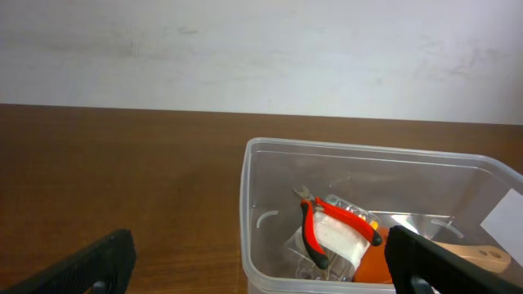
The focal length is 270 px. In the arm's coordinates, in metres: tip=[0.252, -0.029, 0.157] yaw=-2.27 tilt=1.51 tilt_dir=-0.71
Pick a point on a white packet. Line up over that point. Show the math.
White packet: pixel (339, 238)
Going straight down, the gripper lands: below the image
Offset right in the image ≈ 0.096 m
Offset up in the image ≈ 0.125 m
Image right, in the arm's axes = (cos(yaw), sin(yaw)) = (cos(-2.27), sin(-2.27)) = (-0.644, -0.765)
Image up, in the arm's axes = (-sin(yaw), cos(yaw)) = (0.765, -0.644)
Move = offset right × image right + offset up × image up = 0.096 × (-0.644, -0.765) + 0.125 × (0.765, -0.644) = (0.034, -0.154) m
New position = tip + move = (0.252, -0.029) + (0.034, -0.154) = (0.286, -0.183) m
Length of the move = √(0.034² + (-0.154)²) = 0.158 m
Lined up already (within 0.02 m)? 0.158 ≥ 0.02, so no
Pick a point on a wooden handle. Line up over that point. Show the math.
Wooden handle: pixel (478, 257)
Going straight down, the gripper lands: below the image
Offset right in the image ≈ 0.255 m
Offset up in the image ≈ 0.124 m
Image right, in the arm's axes = (cos(yaw), sin(yaw)) = (cos(-2.27), sin(-2.27)) = (-0.644, -0.765)
Image up, in the arm's axes = (-sin(yaw), cos(yaw)) = (0.765, -0.644)
Move = offset right × image right + offset up × image up = 0.255 × (-0.644, -0.765) + 0.124 × (0.765, -0.644) = (-0.069, -0.275) m
New position = tip + move = (0.252, -0.029) + (-0.069, -0.275) = (0.183, -0.304) m
Length of the move = √((-0.069)² + (-0.275)²) = 0.284 m
Lined up already (within 0.02 m)? 0.284 ≥ 0.02, so no
